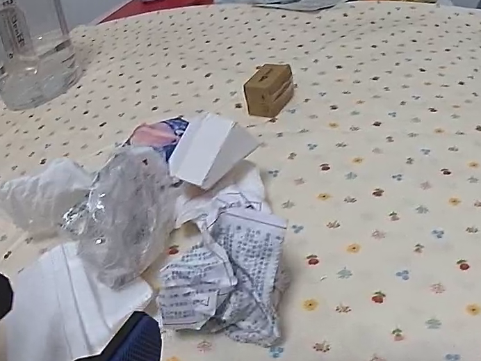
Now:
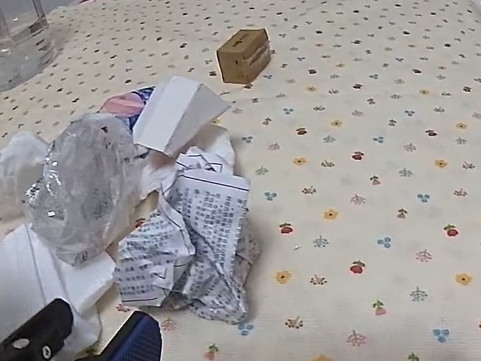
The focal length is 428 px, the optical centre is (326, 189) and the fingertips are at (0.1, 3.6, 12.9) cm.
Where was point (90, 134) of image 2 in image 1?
[134, 167]
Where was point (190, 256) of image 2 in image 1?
[232, 286]
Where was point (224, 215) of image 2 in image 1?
[264, 250]
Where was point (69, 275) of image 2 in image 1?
[105, 296]
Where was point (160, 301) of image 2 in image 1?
[200, 325]
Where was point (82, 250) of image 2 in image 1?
[121, 274]
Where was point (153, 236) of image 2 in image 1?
[196, 266]
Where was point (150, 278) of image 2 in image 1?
[192, 304]
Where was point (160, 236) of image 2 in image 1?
[204, 267]
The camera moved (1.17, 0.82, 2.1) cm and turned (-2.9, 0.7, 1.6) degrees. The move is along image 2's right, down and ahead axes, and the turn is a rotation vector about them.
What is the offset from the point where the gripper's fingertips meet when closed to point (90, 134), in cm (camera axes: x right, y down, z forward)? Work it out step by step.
In image 1: (134, 167)
Lens distortion: too large to triangulate
Estimated depth ≈ 19.4 cm
Right of the camera ≈ -12.1 cm
Down from the camera ≈ -2.8 cm
Offset = (right, down, depth) - fingertips = (-12.1, -2.8, 19.4) - (0.1, 3.6, 12.9) = (-12.2, -6.4, 6.5) cm
Would closing now pinch that exact spot? no
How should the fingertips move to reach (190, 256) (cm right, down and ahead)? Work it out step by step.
In image 1: (232, 286)
Lens distortion: too large to triangulate
Estimated depth ≈ 16.8 cm
Right of the camera ≈ -5.6 cm
Down from the camera ≈ 2.7 cm
Offset = (right, down, depth) - fingertips = (-5.6, 2.7, 16.8) - (0.1, 3.6, 12.9) = (-5.7, -0.9, 3.9) cm
Would closing now pinch that exact spot? no
